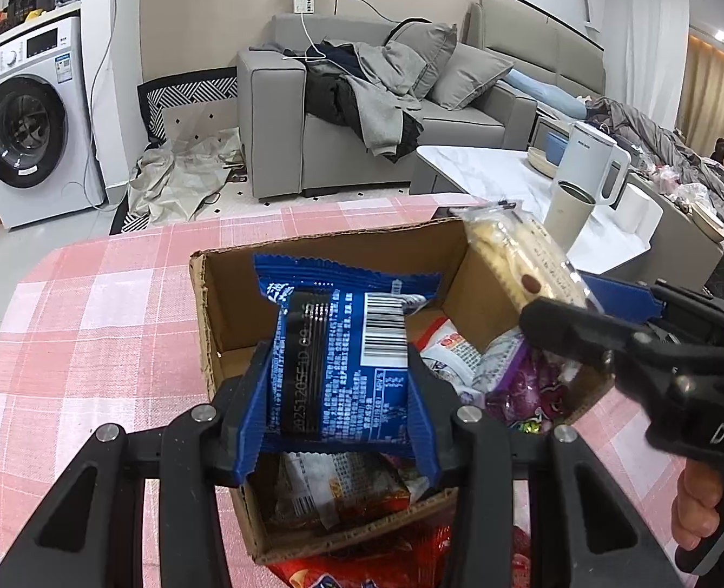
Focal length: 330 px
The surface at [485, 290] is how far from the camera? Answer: 0.294m
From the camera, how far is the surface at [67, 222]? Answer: 1.267m
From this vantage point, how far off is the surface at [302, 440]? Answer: 0.104m
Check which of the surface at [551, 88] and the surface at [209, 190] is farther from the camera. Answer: the surface at [551, 88]
